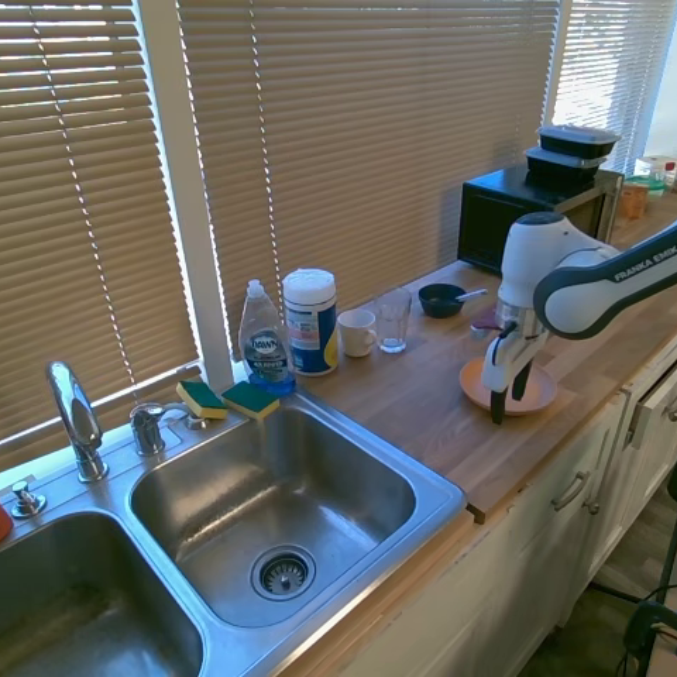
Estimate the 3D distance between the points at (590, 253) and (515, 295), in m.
0.12
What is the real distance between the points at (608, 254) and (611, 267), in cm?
10.3
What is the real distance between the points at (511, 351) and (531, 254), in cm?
14.8
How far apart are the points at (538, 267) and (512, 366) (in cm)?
16.1
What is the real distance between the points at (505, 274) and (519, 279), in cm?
2.7
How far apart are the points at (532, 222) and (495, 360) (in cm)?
20.8
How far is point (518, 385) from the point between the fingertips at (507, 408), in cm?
4.8
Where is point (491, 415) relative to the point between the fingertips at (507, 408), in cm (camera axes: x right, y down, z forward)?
-3.6, 0.8, -3.5
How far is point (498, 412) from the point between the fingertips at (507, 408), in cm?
5.7
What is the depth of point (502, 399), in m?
0.92
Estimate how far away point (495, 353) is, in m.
0.84
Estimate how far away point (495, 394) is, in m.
0.92
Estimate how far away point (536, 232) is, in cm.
79.8
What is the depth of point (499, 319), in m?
0.89
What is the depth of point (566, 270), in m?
0.74
